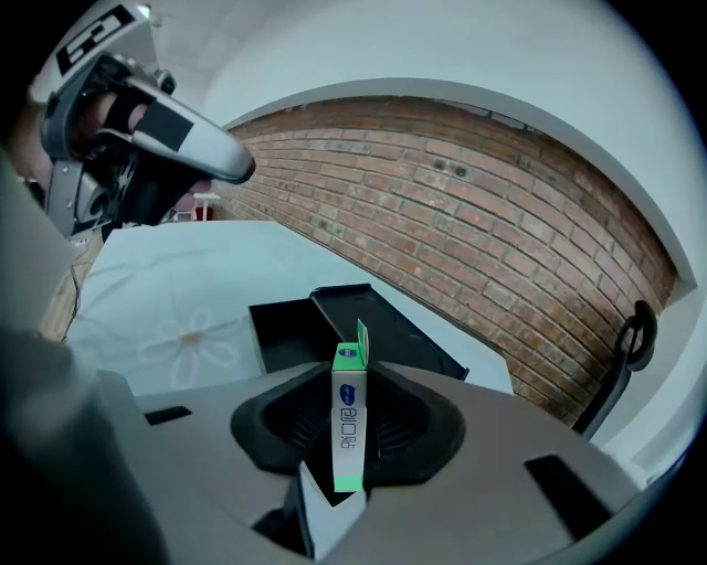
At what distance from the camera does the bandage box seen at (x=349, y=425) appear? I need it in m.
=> It's roughly 0.092m from the lens.
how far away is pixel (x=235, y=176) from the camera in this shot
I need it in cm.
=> It's about 8.0cm away.
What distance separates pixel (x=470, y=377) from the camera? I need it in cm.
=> Looks like 28.7cm.
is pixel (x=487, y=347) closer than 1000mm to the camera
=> yes
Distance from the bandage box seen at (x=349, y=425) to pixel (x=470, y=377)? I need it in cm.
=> Just about 34.0cm.
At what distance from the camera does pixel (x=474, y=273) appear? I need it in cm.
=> Maybe 44.9cm.
